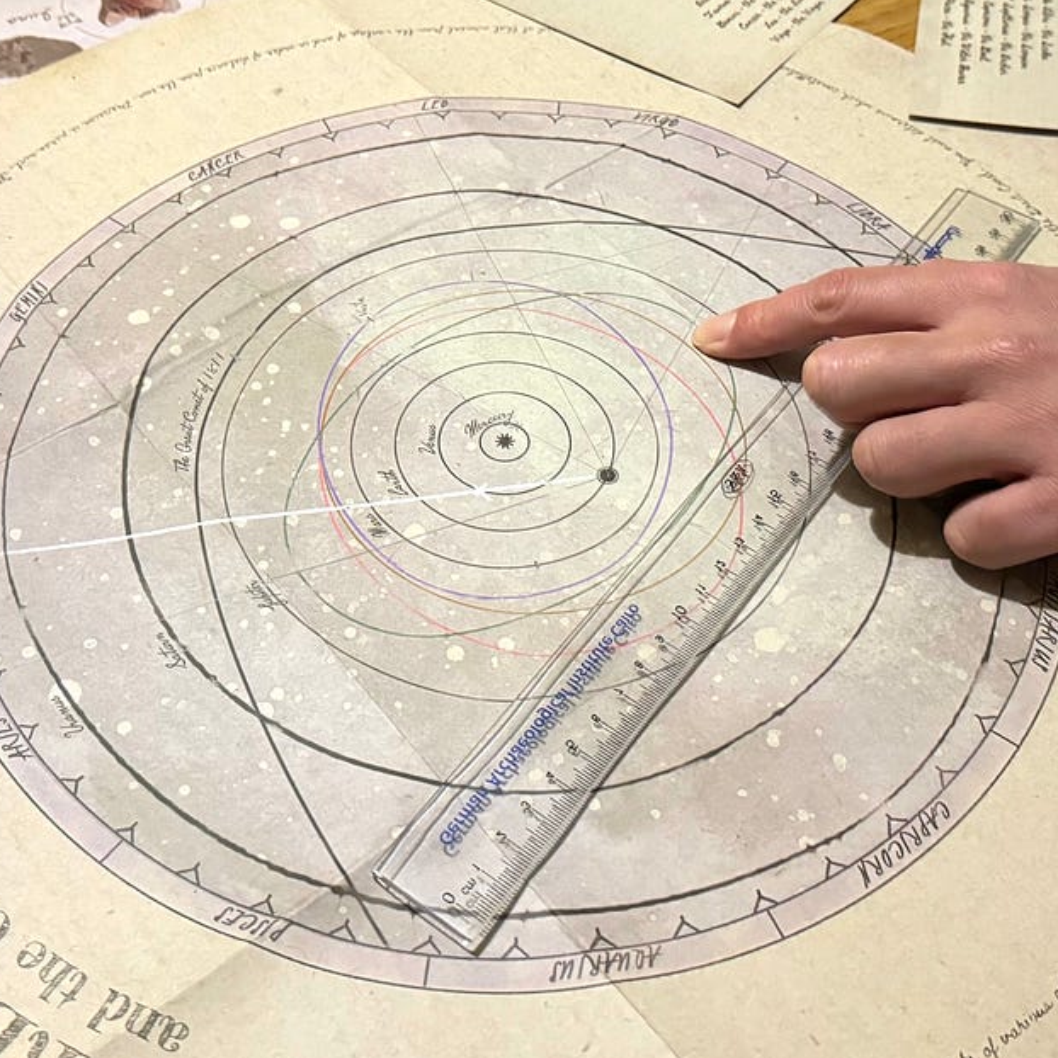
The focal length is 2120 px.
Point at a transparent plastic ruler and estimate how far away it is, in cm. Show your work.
Location: (647, 638)
Edge pixels: (424, 912), (995, 206)
Span in pixels = √((995 − 424)² + (912 − 206)²) = 908 px
Physical span ≈ 24.4 cm
Depth = focal length × physical span / span in pixels = 2120 × 24.4 / 908 = 57.0 cm
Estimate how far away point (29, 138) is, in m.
0.695
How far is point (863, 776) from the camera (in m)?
0.551
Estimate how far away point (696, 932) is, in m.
0.522
